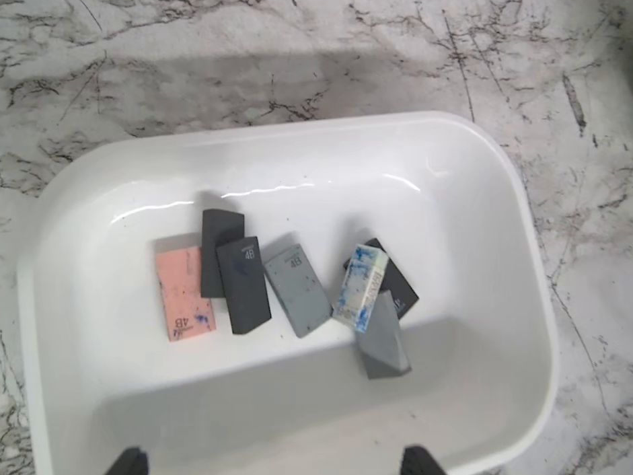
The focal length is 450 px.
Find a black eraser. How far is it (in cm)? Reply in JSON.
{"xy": [241, 253], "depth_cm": 23.5}
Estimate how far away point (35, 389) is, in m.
0.16
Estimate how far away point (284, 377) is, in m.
0.25
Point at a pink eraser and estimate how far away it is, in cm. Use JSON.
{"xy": [188, 310], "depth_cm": 23.3}
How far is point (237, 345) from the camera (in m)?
0.24
